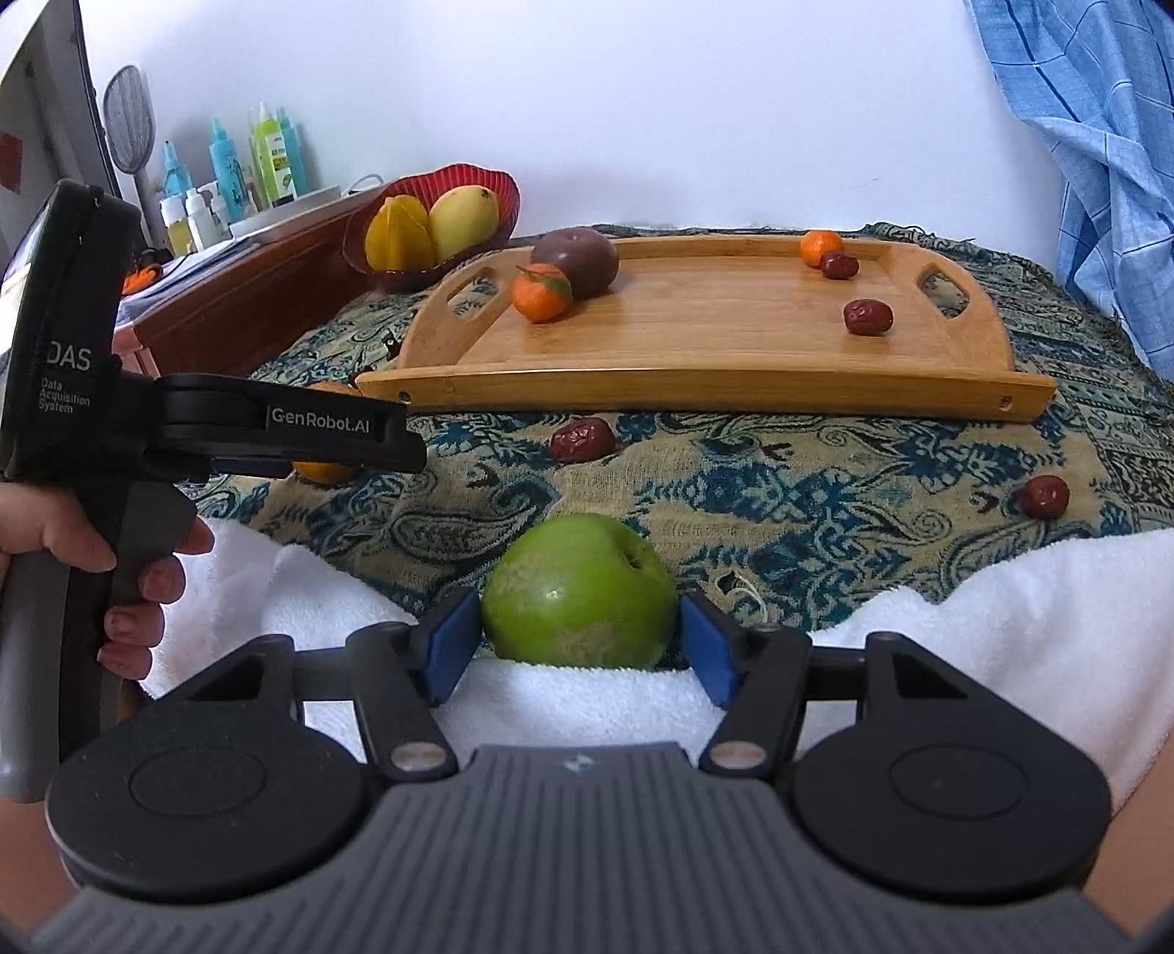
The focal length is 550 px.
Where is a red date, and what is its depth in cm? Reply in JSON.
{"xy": [580, 442], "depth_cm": 24.1}
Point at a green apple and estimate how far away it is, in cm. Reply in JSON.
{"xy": [577, 591], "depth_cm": 11.6}
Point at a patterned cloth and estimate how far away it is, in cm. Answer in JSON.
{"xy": [808, 514], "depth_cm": 20.3}
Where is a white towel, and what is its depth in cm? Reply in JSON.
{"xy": [1021, 621], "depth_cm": 12.1}
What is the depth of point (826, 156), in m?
0.591
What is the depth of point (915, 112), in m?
0.510
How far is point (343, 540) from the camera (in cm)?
23.5
